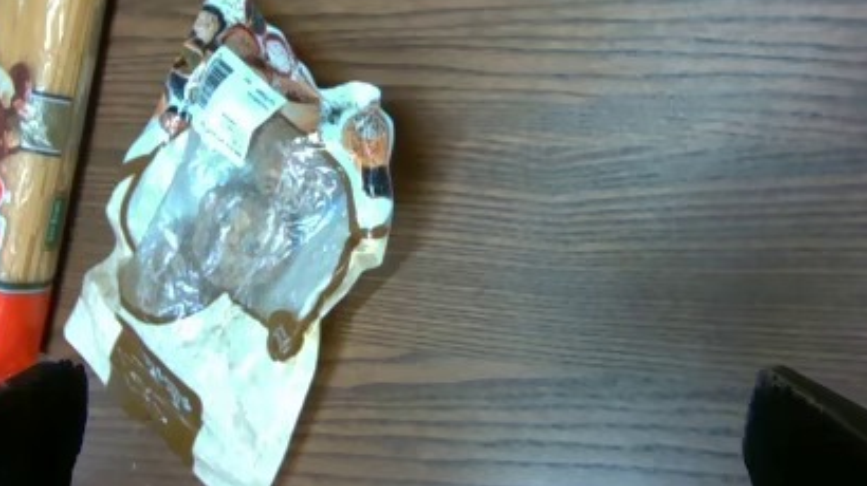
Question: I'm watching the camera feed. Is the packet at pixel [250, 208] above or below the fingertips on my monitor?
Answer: above

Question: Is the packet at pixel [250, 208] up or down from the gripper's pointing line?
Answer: down

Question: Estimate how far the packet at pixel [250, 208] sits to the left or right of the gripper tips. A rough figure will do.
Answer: left 7 cm

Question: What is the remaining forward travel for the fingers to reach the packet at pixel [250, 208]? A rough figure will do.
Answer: 19 cm

